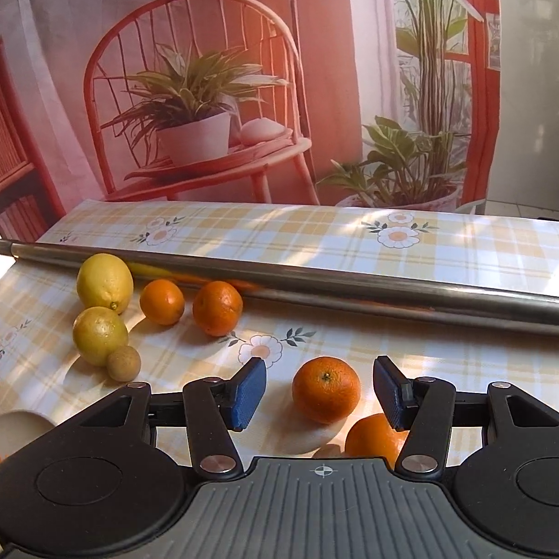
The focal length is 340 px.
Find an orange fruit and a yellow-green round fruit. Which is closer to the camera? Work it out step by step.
Orange fruit: at (326, 388), depth ~ 17.2 cm
Yellow-green round fruit: at (104, 282), depth ~ 24.6 cm
Depths: 17.2 < 24.6
Closer to the camera: orange fruit
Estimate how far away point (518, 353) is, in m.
0.195
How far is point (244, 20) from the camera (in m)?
0.451
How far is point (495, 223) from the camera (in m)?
0.312
